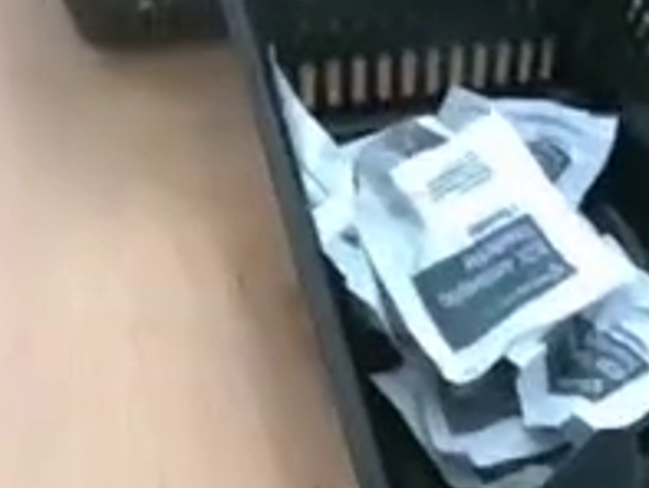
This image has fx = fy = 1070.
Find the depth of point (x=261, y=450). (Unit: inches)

9.8 inches

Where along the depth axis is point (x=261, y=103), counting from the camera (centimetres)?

24.1 centimetres

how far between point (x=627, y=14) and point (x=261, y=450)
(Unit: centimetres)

14.9 centimetres

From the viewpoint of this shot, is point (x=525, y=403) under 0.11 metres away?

nope

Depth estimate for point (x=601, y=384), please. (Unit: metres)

0.229 metres

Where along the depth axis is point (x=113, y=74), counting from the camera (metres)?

0.318 metres

